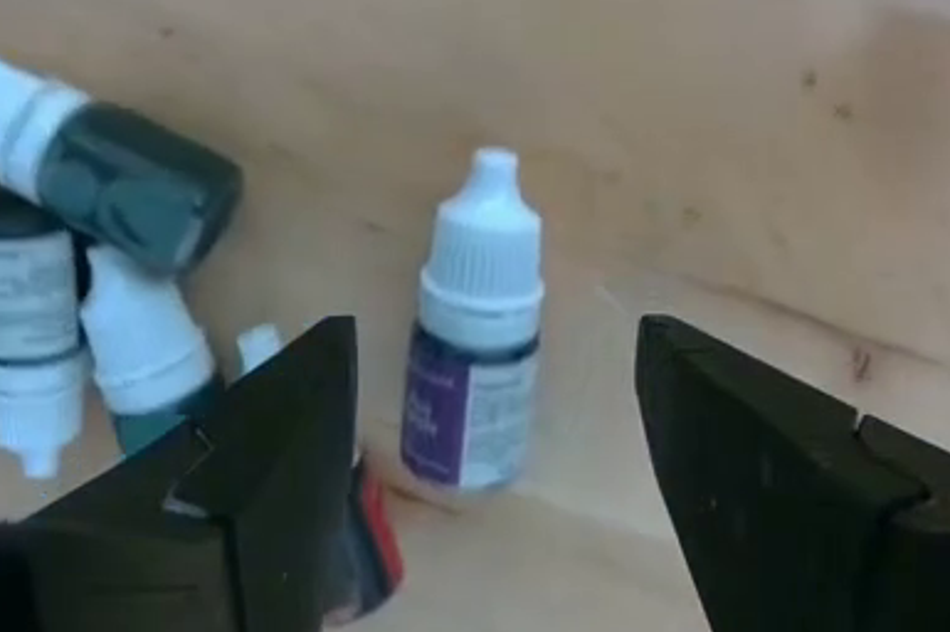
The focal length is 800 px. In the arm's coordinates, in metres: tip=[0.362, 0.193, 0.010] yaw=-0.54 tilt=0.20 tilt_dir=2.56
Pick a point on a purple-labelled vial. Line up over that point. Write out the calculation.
Purple-labelled vial: pixel (467, 317)
Where the gripper would land: (514, 352)
Gap right in the picture: about -0.007 m
Gap up in the picture: about 0.005 m
Picture right, in the arm's axes = (cos(yaw), sin(yaw)) = (cos(-0.54), sin(-0.54)) = (0.858, -0.514)
Picture up, in the arm's axes = (-sin(yaw), cos(yaw)) = (0.514, 0.858)
Move = gap right * picture right + gap up * picture up = -0.007 * (0.858, -0.514) + 0.005 * (0.514, 0.858) = (-0.003, 0.008) m
New position = tip + move = (0.362, 0.193) + (-0.003, 0.008) = (0.359, 0.201) m
Distance to move = sqrt((-0.003)^2 + 0.008^2) = 0.009 m
Lined up before moving (within 0.02 m)? 0.009 < 0.02, so yes
